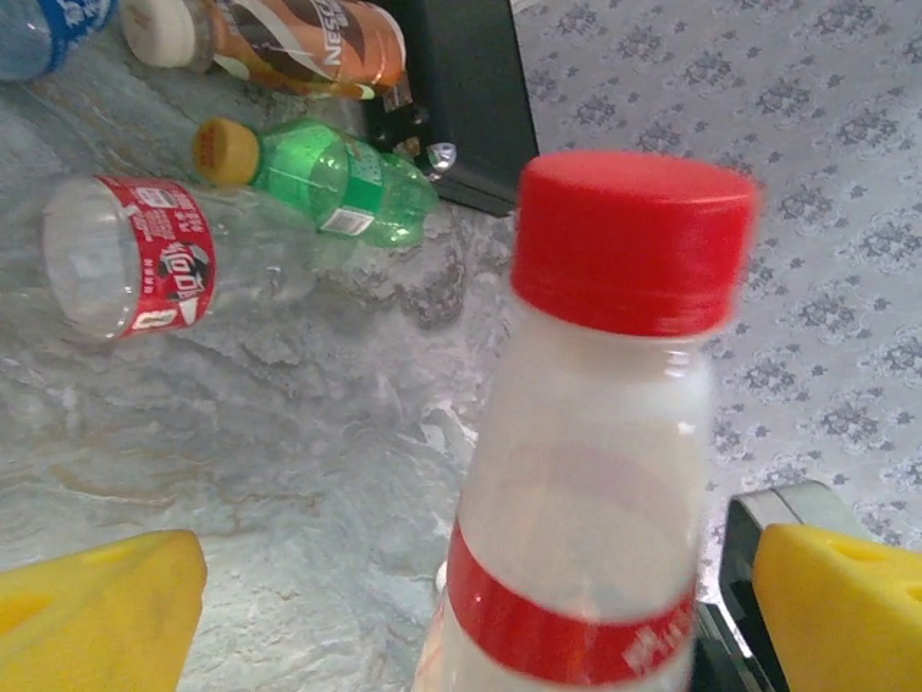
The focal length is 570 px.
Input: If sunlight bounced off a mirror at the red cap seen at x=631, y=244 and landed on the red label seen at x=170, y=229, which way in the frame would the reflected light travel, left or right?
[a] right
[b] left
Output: b
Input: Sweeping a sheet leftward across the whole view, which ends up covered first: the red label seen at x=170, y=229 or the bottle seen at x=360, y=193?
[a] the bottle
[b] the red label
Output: a
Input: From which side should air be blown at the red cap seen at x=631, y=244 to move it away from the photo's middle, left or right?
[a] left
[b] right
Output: a
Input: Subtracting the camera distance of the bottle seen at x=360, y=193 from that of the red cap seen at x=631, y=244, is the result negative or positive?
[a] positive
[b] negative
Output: b
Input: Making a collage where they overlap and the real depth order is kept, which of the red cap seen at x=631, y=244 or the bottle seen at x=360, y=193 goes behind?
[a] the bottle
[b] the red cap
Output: a
